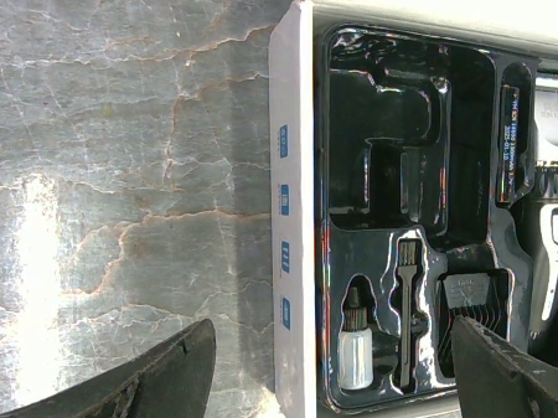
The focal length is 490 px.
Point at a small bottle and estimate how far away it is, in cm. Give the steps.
Location: (357, 336)
Opposite edges: (355, 288), (355, 390)
Size in pixels = 390 − 288 = 102 px
Actual size ≈ 5.4 cm
Depth = focal length × actual size ÷ size in pixels = 490 × 5.4 ÷ 102 = 25.9 cm
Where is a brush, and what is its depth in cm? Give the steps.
Location: (409, 246)
Opposite edges: (402, 387), (409, 240)
Size in pixels = √((409 − 402)² + (387 − 240)²) = 147 px
Actual size ≈ 8.1 cm
Depth = focal length × actual size ÷ size in pixels = 490 × 8.1 ÷ 147 = 27.0 cm
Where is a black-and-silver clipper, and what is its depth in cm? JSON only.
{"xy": [544, 225], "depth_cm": 29.8}
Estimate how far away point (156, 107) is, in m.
0.248
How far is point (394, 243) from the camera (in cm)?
25.3
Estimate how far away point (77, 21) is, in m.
0.229
